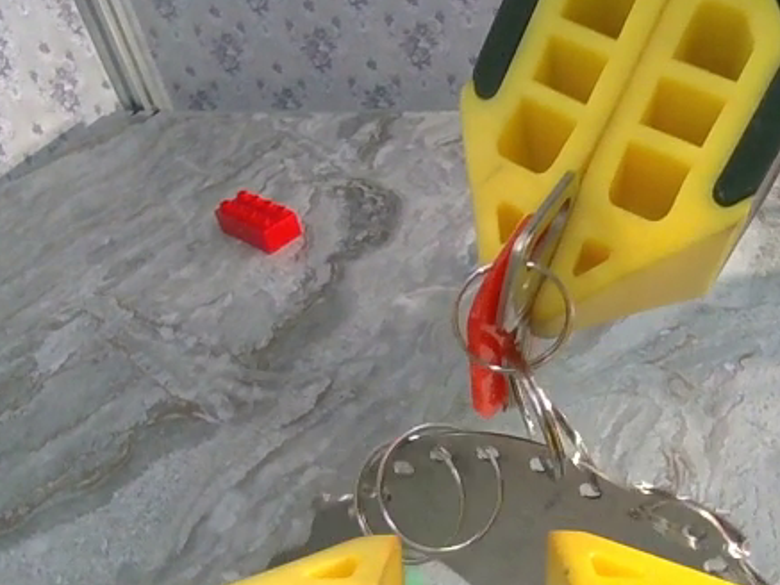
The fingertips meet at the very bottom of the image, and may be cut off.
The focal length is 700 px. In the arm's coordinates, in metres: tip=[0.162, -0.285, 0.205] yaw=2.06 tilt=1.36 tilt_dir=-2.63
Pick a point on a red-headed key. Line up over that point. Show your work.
Red-headed key: pixel (491, 348)
Where the gripper would land: below the picture
Error right in the picture ≈ 0.005 m
Error up in the picture ≈ 0.033 m
Picture right, in the arm's axes = (cos(yaw), sin(yaw)) = (cos(2.06), sin(2.06)) = (-0.470, 0.883)
Picture up, in the arm's axes = (-sin(yaw), cos(yaw)) = (-0.883, -0.470)
Move = error right × picture right + error up × picture up = 0.005 × (-0.470, 0.883) + 0.033 × (-0.883, -0.470) = (-0.031, -0.011) m
Goal = tip + move = (0.162, -0.285) + (-0.031, -0.011) = (0.131, -0.296) m
Length of the move = √((-0.031)² + (-0.011)²) = 0.033 m
Already lined up (within 0.02 m)? 0.033 ≥ 0.02, so no
